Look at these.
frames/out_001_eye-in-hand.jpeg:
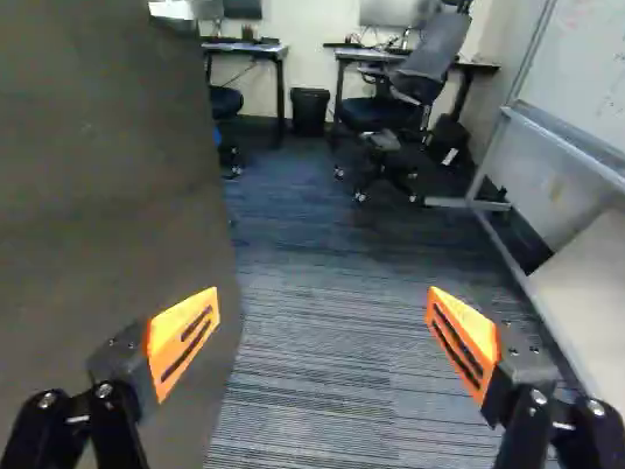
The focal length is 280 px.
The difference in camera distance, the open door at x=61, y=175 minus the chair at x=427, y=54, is -132 cm.
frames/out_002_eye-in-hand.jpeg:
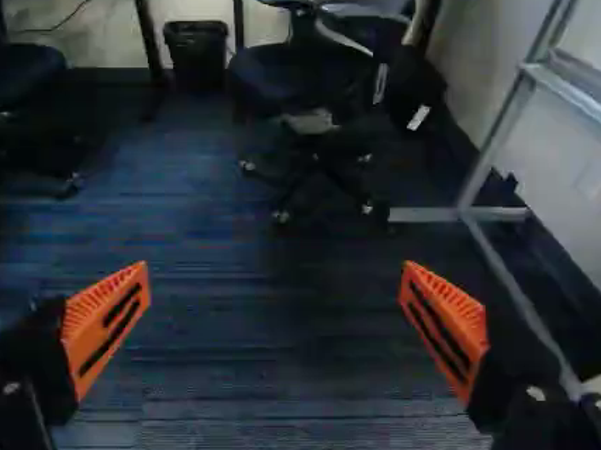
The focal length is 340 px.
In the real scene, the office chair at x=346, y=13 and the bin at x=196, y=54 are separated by 142 cm, point to point.
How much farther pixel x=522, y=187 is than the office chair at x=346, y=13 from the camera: 65 cm.
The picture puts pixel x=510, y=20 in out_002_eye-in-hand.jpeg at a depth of 142 cm.
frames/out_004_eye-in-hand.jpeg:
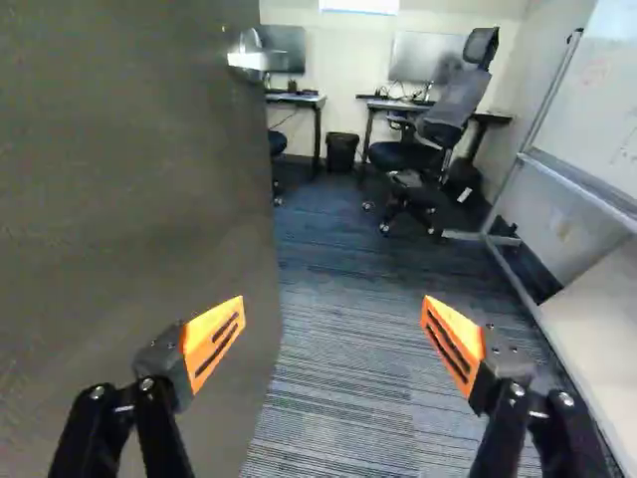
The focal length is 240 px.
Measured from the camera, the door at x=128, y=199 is 22 cm away.
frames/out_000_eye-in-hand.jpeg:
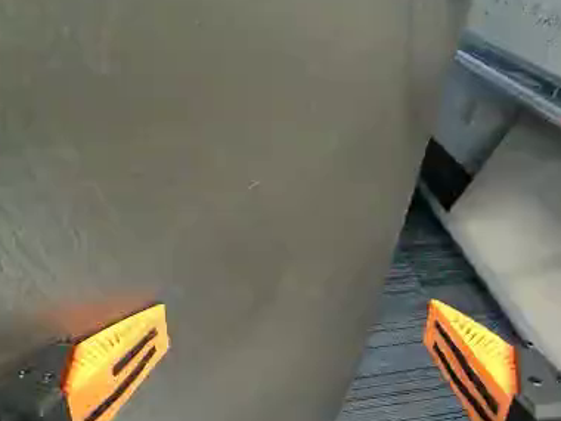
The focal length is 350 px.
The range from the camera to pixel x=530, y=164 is 116 cm.
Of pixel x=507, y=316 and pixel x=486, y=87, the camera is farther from pixel x=486, y=87.
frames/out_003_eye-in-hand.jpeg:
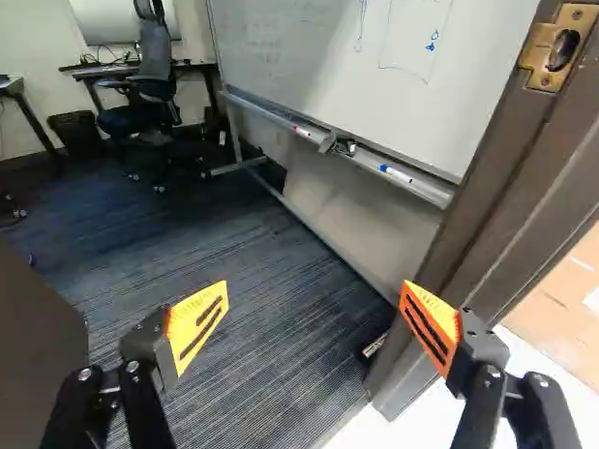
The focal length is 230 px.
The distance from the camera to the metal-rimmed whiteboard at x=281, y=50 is 104 cm.
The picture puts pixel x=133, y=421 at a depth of 8 cm.
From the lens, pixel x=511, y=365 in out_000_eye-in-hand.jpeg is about 13 cm away.
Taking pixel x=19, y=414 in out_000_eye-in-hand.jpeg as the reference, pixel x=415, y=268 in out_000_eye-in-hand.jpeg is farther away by 122 cm.
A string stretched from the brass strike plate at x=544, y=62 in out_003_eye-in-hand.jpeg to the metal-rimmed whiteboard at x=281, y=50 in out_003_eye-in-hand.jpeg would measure 109 cm.
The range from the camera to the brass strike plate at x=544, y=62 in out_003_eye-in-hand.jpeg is 20 cm.
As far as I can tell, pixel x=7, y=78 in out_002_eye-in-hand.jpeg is 103 cm from the camera.
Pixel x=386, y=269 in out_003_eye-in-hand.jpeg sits 112 cm from the camera.
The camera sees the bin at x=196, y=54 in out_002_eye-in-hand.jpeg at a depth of 187 cm.
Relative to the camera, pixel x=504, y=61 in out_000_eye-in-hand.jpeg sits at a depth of 102 cm.
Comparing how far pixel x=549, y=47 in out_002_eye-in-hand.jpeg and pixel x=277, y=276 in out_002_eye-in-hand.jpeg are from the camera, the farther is pixel x=277, y=276 in out_002_eye-in-hand.jpeg.
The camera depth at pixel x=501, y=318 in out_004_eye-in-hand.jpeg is 123 cm.
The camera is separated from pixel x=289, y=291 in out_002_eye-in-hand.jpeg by 115 cm.
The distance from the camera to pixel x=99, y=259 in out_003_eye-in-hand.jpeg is 136 cm.
